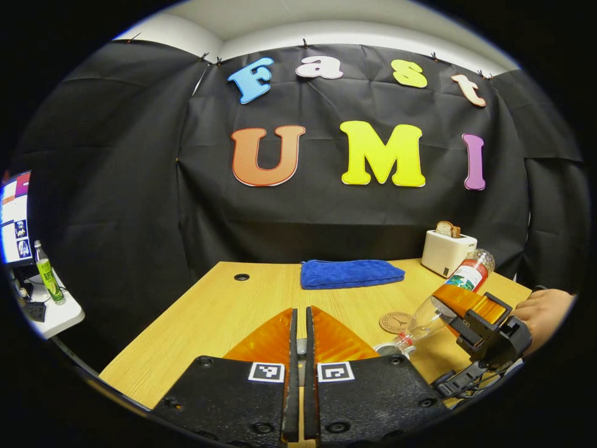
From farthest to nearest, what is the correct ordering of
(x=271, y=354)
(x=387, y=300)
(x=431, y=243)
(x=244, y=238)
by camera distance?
(x=244, y=238) → (x=431, y=243) → (x=387, y=300) → (x=271, y=354)

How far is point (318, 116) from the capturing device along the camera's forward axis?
0.719 m

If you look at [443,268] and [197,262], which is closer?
[443,268]

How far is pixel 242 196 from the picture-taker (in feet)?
2.460

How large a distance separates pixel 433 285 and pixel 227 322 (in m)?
0.605

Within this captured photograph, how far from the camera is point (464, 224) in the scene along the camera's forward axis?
2.150 ft

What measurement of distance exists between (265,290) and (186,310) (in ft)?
0.758

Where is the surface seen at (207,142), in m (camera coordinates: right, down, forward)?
(-0.404, -0.407, 0.747)

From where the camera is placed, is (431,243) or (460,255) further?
(431,243)

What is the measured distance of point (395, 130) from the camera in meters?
0.658

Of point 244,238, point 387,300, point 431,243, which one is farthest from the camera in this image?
point 244,238

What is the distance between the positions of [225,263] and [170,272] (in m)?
0.260

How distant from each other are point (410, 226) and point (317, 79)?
0.847 metres

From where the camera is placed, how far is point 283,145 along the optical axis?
2.436 feet

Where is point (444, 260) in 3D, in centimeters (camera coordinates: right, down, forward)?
(50.0, 14.0, 54.1)

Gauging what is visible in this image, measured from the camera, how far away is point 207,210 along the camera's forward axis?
0.786m

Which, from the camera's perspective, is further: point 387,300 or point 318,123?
point 318,123

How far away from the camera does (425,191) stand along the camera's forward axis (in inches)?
26.11

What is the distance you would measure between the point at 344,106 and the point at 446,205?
635mm

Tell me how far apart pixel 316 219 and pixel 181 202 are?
58.5 centimetres

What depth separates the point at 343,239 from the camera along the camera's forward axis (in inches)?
28.58

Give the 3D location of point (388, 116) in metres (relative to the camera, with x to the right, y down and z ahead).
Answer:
(0.370, -0.513, 0.658)

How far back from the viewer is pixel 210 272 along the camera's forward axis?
2.045 ft
